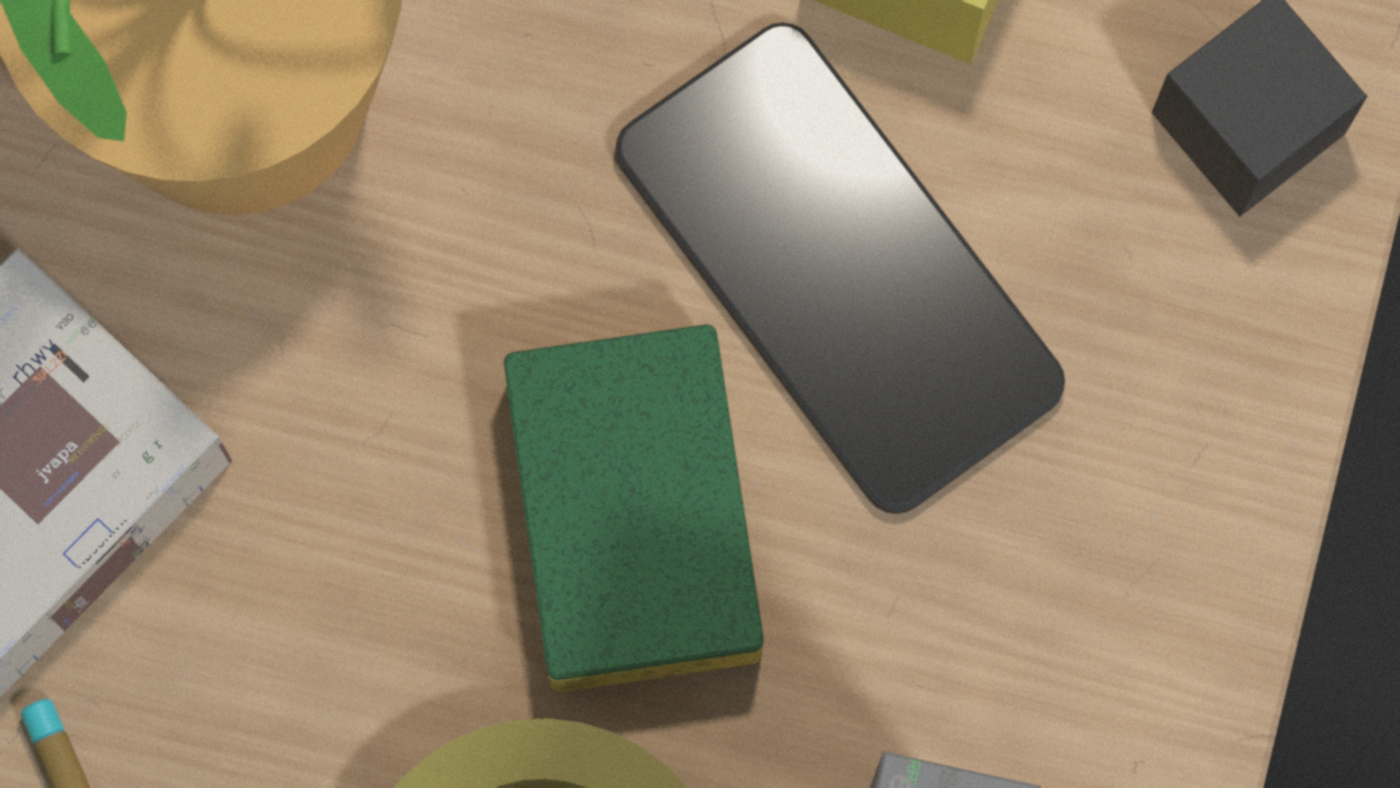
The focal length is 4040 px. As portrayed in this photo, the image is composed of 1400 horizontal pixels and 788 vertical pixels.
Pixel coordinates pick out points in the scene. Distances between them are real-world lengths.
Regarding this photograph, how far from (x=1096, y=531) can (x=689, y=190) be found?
0.16 metres

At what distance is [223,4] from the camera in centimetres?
113.6

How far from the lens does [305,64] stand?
113.2 cm

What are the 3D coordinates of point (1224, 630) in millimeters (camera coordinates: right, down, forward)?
(157, 71, 1206)

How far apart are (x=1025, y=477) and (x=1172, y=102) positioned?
0.12 m

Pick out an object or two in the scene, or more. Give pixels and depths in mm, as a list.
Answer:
- cube [1257, 103]: 1196 mm

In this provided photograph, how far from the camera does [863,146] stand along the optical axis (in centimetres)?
122.8

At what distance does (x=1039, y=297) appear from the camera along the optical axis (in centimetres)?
122.7

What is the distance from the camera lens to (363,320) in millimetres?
1225

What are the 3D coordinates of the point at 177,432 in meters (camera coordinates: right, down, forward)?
(-0.153, 0.011, 1.179)

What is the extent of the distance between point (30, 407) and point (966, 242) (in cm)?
28.4

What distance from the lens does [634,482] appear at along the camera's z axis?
1.18 meters

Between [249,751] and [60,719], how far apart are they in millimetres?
56

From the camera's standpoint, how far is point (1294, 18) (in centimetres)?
120.2

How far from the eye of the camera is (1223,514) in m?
1.21
